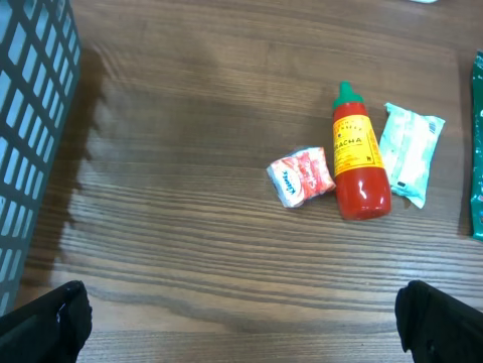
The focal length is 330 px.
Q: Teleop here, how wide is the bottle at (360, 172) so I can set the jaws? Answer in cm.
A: about 4.9 cm
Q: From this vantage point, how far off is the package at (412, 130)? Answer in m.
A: about 0.416 m
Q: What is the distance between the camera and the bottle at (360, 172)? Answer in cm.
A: about 36.4 cm
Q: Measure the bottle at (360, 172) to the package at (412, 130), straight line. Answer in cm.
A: about 11.3 cm
